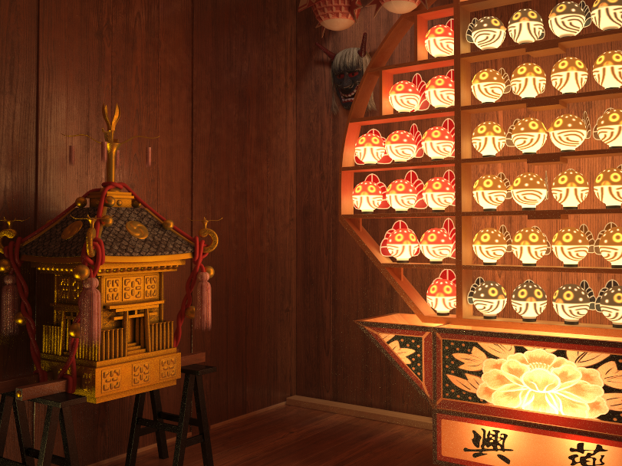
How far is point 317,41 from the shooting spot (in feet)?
13.2

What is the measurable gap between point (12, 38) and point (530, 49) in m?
2.03

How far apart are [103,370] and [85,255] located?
43cm

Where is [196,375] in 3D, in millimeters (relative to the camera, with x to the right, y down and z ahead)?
(-455, 571, 2815)

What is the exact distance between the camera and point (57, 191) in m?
2.91

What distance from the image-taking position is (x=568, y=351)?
236cm

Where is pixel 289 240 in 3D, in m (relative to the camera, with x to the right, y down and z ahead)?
(-0.12, 0.04, 4.07)

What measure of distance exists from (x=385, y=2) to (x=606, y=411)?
1.76 meters

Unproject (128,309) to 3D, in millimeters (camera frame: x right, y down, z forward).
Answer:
(-672, 281, 2613)

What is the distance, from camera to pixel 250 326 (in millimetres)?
3813

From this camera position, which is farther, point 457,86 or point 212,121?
point 212,121

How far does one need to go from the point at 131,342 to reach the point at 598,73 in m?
2.03

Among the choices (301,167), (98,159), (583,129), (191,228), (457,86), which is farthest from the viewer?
(301,167)

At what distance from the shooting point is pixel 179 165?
3.42 metres

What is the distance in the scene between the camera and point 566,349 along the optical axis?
7.77ft

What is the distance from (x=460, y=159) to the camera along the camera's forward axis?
2759 mm

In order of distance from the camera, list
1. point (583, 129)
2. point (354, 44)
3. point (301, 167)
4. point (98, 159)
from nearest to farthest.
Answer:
point (583, 129) → point (98, 159) → point (354, 44) → point (301, 167)

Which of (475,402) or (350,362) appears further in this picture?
(350,362)

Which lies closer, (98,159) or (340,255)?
(98,159)

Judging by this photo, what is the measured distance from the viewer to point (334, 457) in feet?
10.0

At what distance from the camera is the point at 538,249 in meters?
2.57

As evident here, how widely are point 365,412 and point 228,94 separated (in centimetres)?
186

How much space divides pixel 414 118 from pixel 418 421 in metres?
1.56
